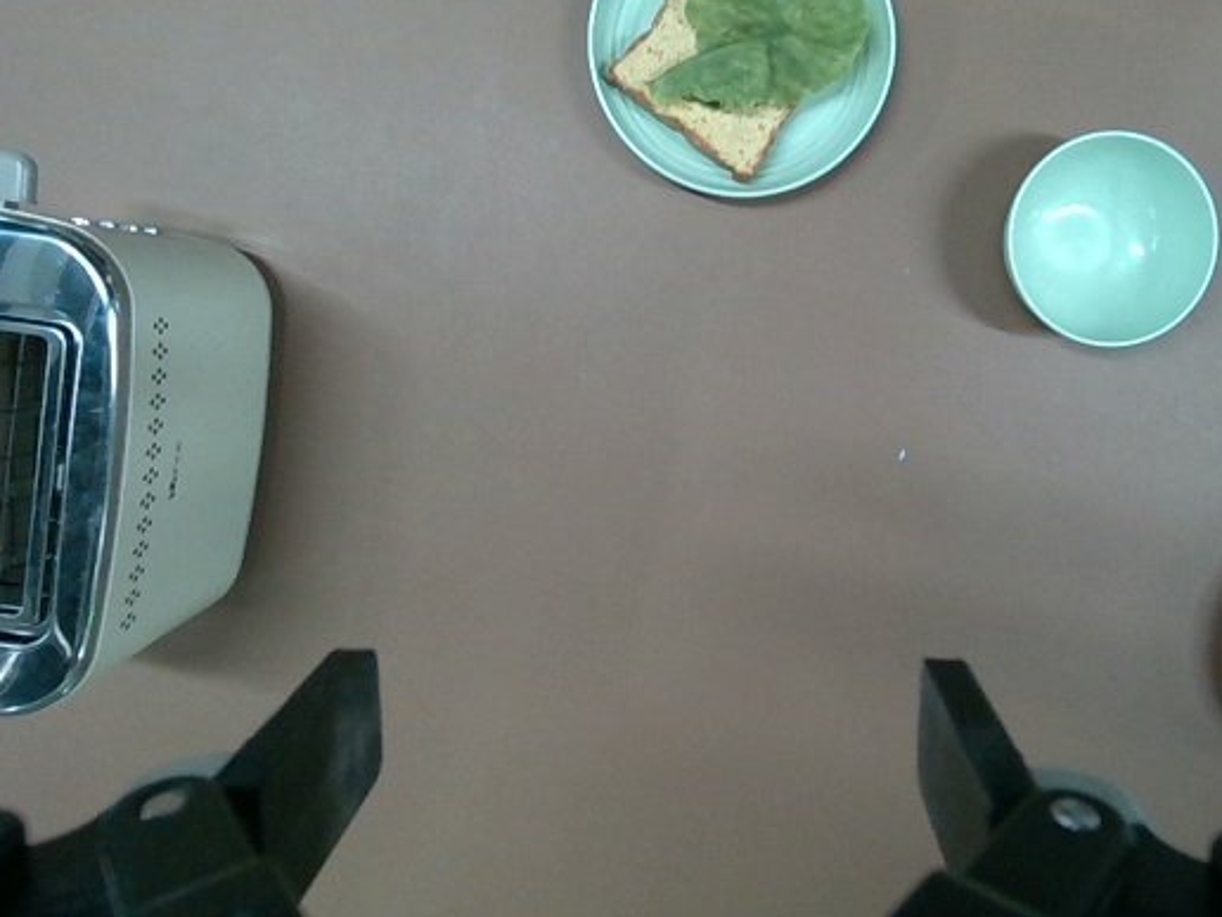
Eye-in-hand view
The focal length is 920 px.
What's the distance from my viewpoint to the green bowl? 24.0 inches, roughly.
width of the green bowl? That'd be about 5.4 inches.
